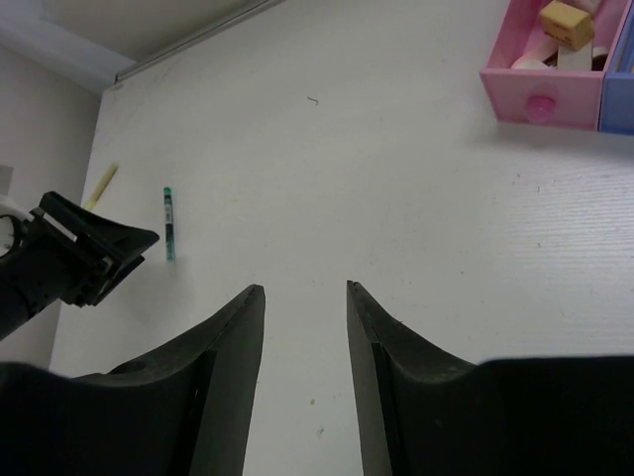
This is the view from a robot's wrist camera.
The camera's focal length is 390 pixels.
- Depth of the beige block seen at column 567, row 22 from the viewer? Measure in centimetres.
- 25 cm
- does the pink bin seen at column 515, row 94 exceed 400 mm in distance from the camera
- no
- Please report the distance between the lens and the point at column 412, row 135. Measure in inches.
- 15 in
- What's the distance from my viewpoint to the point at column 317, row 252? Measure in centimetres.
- 40 cm
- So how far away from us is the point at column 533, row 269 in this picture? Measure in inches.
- 12 in
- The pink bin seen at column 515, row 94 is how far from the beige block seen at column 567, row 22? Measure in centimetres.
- 5 cm
